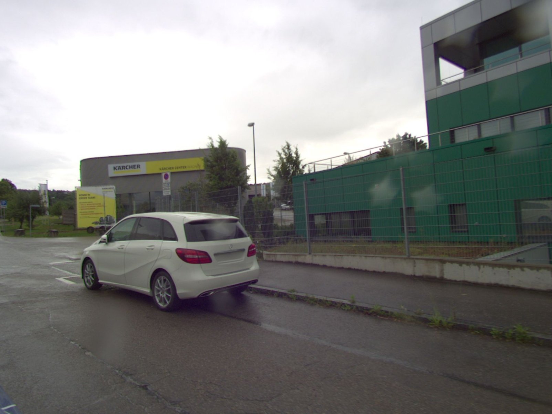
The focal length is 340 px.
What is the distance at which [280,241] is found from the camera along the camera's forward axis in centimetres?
951

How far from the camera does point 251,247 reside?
237 inches

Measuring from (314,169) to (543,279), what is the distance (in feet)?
48.0

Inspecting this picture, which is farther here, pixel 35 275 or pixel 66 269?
pixel 66 269

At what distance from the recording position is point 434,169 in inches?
558

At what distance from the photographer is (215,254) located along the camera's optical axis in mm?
5284

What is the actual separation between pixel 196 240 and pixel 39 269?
29.0 ft

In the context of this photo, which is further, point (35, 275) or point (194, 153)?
point (194, 153)

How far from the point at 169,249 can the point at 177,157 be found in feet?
125

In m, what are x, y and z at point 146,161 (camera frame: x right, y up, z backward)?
(-15.90, 5.36, -41.31)

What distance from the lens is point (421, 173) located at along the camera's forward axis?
14567 millimetres

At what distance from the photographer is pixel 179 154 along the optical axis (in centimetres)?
4115

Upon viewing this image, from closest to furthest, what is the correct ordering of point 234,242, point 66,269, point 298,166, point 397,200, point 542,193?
1. point 234,242
2. point 66,269
3. point 542,193
4. point 397,200
5. point 298,166

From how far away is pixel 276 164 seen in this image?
24.0 metres

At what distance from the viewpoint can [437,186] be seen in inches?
554

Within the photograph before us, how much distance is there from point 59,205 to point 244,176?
59.6 m

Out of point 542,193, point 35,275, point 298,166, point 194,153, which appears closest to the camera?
point 35,275

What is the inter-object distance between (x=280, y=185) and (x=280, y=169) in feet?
4.03

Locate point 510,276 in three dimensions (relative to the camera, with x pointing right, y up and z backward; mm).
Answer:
(3960, -1140, -6121)

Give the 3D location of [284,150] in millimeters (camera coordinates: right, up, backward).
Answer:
(567, 3879, -24521)

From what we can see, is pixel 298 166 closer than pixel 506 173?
No

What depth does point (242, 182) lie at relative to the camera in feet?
66.2

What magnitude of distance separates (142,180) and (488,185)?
37.2 metres
